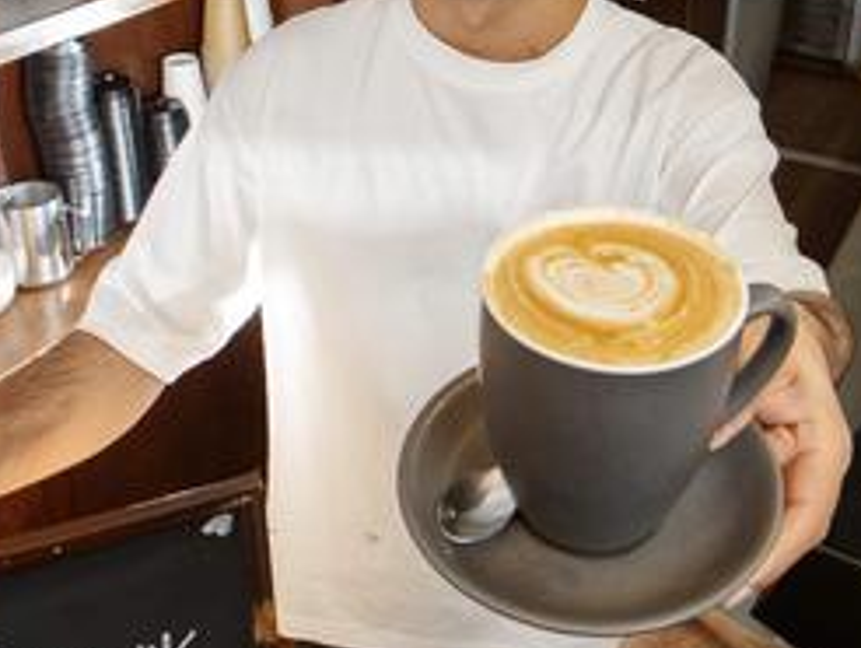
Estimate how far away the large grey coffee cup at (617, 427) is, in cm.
73.0
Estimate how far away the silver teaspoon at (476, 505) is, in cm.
79.0
